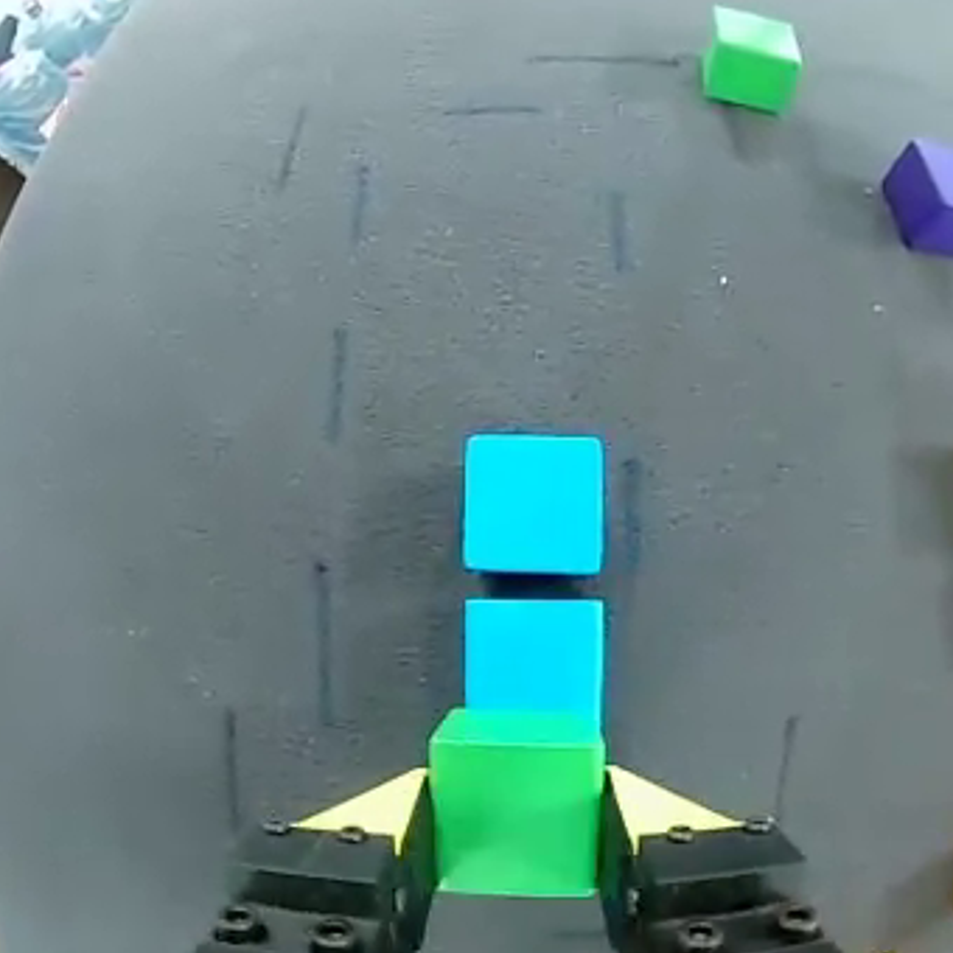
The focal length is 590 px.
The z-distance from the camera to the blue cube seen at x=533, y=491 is 5.0 inches.
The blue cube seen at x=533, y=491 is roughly 1.2 inches across.
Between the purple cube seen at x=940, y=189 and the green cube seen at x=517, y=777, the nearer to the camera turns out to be the green cube.
